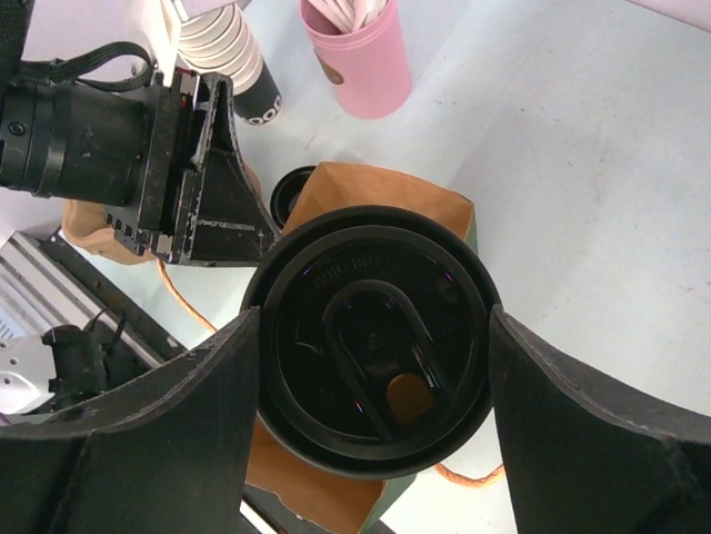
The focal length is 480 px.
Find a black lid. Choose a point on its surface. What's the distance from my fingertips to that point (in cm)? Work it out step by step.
Where the fingertips would meet: pixel (376, 321), depth ≈ 14.9 cm
Black lid: pixel (372, 289), depth ≈ 15.0 cm
Ahead = object depth - fingertip depth = 15.0 - 14.9 = 0.1 cm
Right of the fingertips ≈ -0.1 cm
Down from the fingertips ≈ -1.0 cm
Total distance = √(ahead² + right² + down²) = √(0.1² + (-0.1)² + (-1.0)²) = 1.0 cm
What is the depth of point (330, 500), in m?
0.261
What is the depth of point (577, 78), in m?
0.611
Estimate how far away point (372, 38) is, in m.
0.521
